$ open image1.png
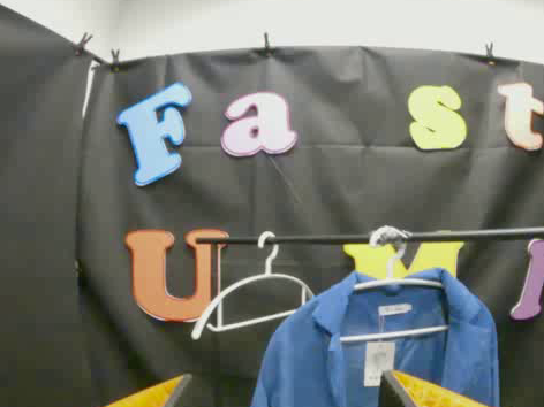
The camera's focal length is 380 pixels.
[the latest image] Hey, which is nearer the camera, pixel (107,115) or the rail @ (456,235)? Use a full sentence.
In the depth comparison of pixel (107,115) and the rail @ (456,235), the closer one is the rail @ (456,235).
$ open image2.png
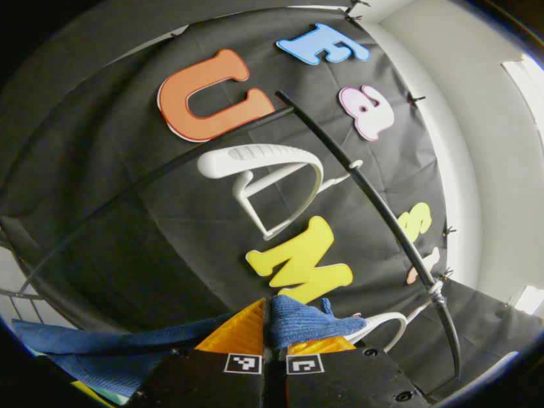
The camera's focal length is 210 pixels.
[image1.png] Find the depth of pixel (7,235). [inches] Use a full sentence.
Measured from the camera, pixel (7,235) is 29.4 inches away.
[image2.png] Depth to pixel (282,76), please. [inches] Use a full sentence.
Pixel (282,76) sits 19.2 inches from the camera.
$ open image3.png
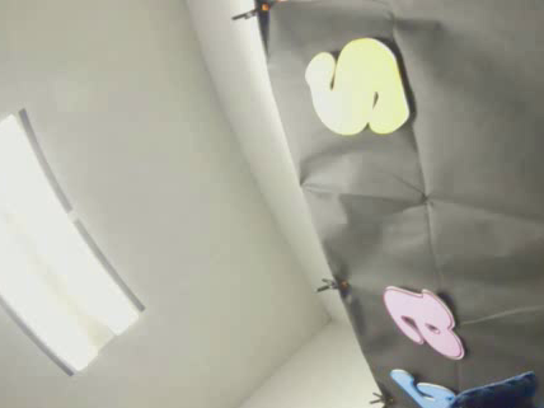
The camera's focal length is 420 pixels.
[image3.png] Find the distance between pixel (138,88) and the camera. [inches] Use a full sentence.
Relative to the camera, pixel (138,88) sits at a depth of 83.9 inches.
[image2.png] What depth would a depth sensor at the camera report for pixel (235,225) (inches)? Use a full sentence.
The picture puts pixel (235,225) at a depth of 21.4 inches.
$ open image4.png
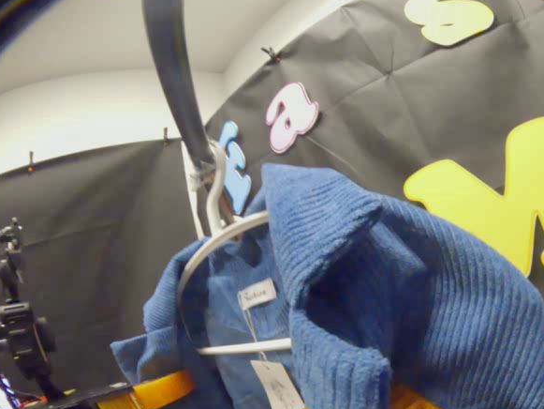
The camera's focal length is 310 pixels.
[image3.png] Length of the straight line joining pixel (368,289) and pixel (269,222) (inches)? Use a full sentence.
The direct distance between pixel (368,289) and pixel (269,222) works out to 62.2 inches.
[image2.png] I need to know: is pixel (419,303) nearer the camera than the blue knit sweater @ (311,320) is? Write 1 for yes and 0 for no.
0
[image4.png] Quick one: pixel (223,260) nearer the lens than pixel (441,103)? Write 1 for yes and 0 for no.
1
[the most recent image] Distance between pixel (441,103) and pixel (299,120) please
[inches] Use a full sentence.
The estimated distance from pixel (299,120) to pixel (441,103) is 15.9 inches.
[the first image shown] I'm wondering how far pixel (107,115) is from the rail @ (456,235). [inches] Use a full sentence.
Taking depth into account, the rail @ (456,235) and pixel (107,115) are 41.0 inches apart.
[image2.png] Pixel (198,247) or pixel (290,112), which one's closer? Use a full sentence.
Out of pixel (290,112) and pixel (198,247), closest to the camera is pixel (290,112).
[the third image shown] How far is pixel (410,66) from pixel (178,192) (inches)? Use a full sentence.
The actual distance between pixel (410,66) and pixel (178,192) is close to 72.1 inches.
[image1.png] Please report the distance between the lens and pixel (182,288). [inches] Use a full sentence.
The distance between the lens and pixel (182,288) is 37.5 inches.
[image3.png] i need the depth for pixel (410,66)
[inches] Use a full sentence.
The distance between the lens and pixel (410,66) is 24.2 inches.
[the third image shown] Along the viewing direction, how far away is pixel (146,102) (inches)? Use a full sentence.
The range from the camera to pixel (146,102) is 84.9 inches.
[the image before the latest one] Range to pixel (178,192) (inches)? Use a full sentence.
The distance from the camera to pixel (178,192) comes out to 89.8 inches.
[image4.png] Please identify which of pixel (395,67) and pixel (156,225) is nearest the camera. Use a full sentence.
Of pixel (395,67) and pixel (156,225), the shallower in depth is pixel (395,67).
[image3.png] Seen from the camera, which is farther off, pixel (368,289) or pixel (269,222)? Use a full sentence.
Of pixel (368,289) and pixel (269,222), the one with the larger depth is pixel (269,222).
